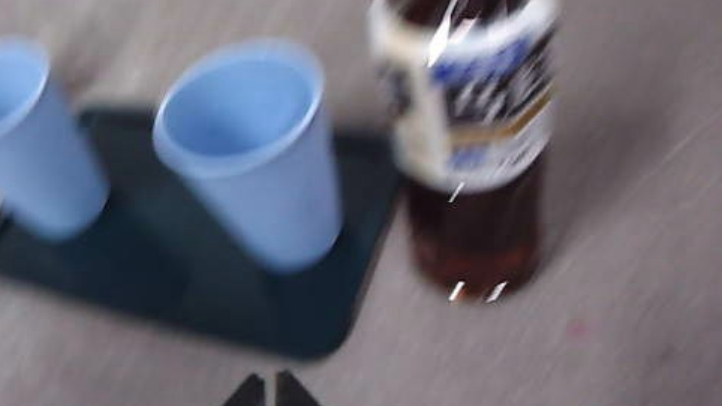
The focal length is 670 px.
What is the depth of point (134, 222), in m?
0.44
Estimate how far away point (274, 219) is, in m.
0.33
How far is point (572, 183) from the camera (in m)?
0.37
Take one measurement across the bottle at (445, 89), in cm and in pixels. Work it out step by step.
True size ≈ 6.0 cm
Endpoints: (387, 89), (551, 89)
Apparent size = 551 - 387 = 164 px
